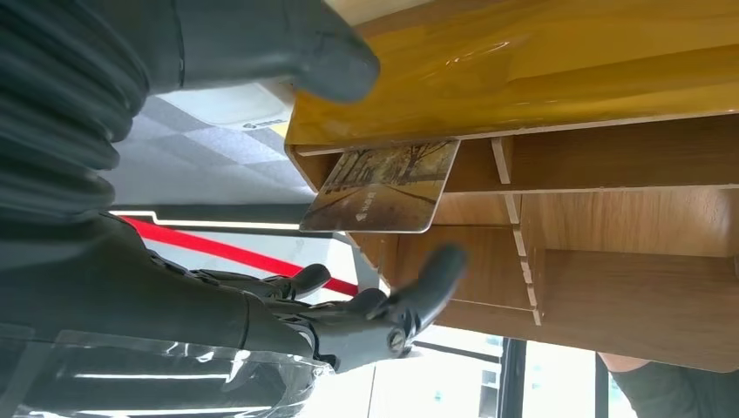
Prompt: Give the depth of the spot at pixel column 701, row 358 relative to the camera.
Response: 7.5 in

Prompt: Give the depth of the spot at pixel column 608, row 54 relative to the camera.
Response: 4.5 in

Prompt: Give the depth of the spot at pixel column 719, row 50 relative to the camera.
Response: 4.0 in

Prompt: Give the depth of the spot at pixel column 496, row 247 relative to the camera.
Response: 9.5 in

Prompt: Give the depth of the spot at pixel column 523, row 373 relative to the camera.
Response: 128.3 in

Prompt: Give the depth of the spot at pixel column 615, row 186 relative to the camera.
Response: 5.2 in

